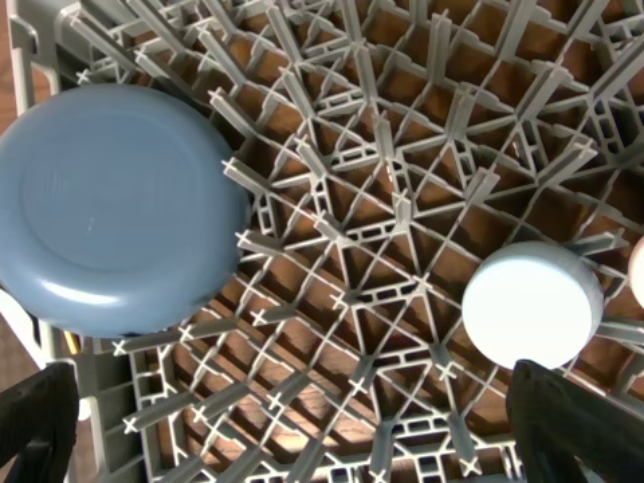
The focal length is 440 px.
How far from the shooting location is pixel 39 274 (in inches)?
10.73

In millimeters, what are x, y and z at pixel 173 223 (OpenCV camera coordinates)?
(-103, -13, 297)

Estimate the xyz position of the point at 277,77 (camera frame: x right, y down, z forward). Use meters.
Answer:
(-0.041, -0.148, 0.390)

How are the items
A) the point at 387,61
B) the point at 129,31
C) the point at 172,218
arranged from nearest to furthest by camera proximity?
the point at 172,218
the point at 387,61
the point at 129,31

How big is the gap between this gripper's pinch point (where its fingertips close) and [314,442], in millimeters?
263

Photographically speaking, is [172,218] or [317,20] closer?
[172,218]

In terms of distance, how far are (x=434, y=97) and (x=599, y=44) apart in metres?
0.120

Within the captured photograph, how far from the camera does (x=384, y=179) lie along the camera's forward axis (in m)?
0.359

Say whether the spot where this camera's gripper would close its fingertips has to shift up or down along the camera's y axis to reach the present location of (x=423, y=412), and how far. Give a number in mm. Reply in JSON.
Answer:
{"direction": "down", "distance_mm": 95}

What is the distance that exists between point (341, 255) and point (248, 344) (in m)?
0.110

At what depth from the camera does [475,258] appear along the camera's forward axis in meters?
0.333

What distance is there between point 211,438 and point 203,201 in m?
0.196

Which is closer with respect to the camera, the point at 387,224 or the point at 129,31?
the point at 387,224

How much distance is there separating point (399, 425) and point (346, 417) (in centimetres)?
4.1

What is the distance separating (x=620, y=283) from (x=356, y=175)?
0.202 meters

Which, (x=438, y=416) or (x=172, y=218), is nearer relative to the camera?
(x=172, y=218)

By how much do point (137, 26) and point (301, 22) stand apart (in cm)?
16.4

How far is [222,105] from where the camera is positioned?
0.315 meters

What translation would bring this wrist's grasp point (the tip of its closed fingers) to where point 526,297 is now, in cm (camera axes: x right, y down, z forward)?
(10.4, -0.8, 12.0)

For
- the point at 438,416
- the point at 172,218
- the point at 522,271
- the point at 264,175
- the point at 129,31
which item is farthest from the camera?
the point at 129,31

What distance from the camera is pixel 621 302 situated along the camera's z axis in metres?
0.322

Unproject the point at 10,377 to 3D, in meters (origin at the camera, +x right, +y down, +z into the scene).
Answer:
(-0.310, 0.135, 0.411)

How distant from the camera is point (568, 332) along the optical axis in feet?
0.685

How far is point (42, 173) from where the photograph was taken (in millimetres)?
283

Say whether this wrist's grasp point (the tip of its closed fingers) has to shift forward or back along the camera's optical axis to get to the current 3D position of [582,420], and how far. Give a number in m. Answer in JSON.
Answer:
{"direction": "back", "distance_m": 0.023}

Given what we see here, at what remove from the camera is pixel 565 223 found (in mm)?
330

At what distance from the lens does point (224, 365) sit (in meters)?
0.368
